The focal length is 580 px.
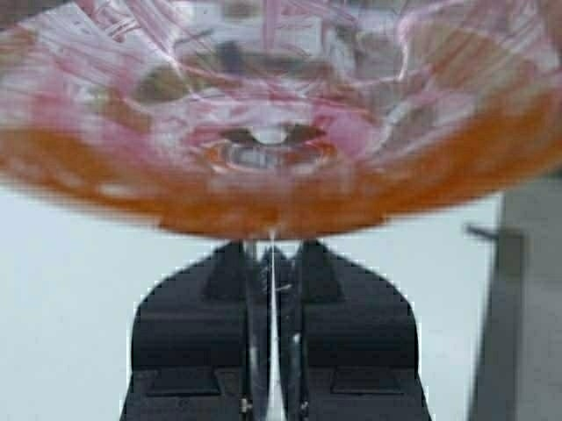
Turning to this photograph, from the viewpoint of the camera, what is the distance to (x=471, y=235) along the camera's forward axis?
0.837 metres

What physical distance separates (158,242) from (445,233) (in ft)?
1.320

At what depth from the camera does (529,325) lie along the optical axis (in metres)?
1.923

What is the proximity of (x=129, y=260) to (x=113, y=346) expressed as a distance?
147 mm

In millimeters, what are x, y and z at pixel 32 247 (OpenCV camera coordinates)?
(-309, 25, 718)

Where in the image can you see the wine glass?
[271,132]

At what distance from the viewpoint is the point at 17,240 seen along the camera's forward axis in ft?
2.384

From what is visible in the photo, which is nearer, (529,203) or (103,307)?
(103,307)

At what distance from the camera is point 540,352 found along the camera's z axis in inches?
71.79

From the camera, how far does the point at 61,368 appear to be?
562 mm

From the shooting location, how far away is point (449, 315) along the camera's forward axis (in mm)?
682

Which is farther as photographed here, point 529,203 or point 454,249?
point 529,203

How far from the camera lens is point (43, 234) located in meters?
0.743

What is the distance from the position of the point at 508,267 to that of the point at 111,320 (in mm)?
1878

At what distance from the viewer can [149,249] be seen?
73.9 centimetres

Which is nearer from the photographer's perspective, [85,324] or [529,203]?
[85,324]

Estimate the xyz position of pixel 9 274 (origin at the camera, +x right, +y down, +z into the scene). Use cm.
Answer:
(-31.5, 5.3, 67.1)

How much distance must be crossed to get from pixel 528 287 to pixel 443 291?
1.544 meters
